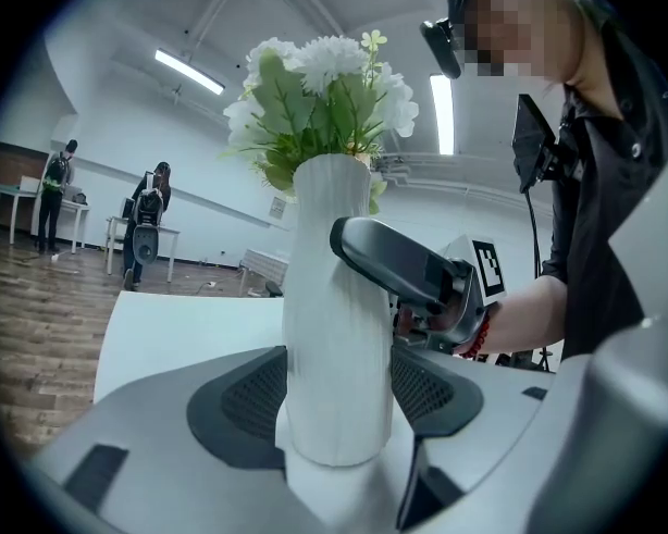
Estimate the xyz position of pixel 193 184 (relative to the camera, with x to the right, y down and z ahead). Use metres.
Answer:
(-3.185, -1.849, 2.797)

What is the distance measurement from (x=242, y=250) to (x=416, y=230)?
452.7 centimetres

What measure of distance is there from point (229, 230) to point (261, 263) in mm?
2298

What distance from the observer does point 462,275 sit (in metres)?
0.112

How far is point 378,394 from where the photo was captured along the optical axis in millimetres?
80

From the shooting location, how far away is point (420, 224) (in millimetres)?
3303

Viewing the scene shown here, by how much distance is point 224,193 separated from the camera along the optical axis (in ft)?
11.316

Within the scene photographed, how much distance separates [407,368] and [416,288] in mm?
45

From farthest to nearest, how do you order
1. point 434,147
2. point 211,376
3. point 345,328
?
point 434,147
point 345,328
point 211,376

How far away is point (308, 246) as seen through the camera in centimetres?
10.1

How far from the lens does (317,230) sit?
0.101 meters

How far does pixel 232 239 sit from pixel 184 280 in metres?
1.854

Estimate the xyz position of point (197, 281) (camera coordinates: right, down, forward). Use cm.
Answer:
(-260.4, 28.0, 261.6)

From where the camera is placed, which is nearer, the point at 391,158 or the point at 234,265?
the point at 391,158

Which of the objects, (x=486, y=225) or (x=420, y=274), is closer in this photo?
(x=420, y=274)

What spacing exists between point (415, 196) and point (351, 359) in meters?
4.136

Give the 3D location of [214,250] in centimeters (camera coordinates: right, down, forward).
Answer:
(-307.5, -41.1, 370.1)

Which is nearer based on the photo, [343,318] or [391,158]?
[343,318]

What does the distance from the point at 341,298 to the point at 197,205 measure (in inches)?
180.44

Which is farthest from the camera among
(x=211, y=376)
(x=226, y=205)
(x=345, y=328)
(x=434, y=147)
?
(x=226, y=205)

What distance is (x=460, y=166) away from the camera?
2.306 metres

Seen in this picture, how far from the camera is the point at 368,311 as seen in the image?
3.56 inches

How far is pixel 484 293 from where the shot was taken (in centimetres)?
11.2
